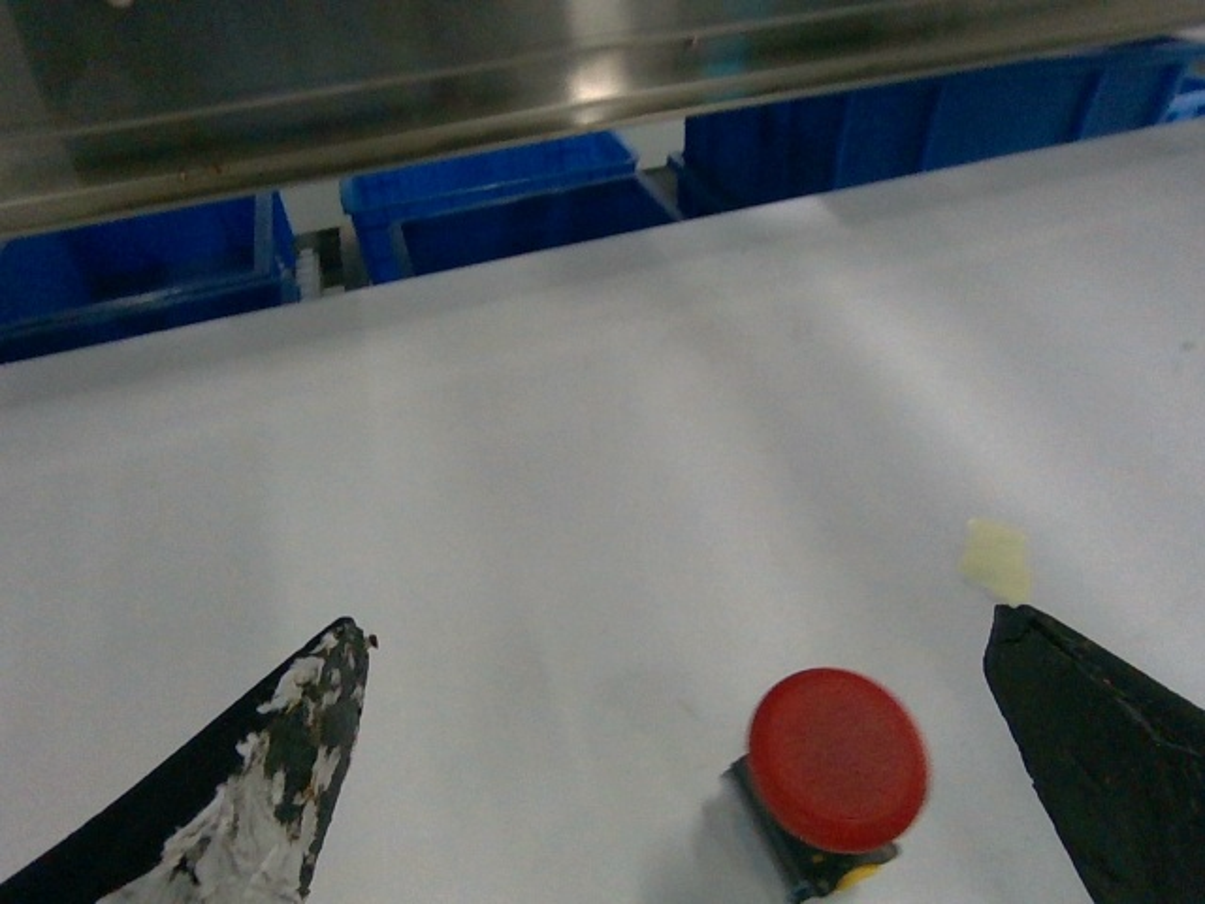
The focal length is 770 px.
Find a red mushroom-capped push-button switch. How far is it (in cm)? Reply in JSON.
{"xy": [838, 759], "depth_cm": 16.0}
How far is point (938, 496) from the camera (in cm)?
29.5
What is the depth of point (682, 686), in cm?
24.6
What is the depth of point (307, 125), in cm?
28.2
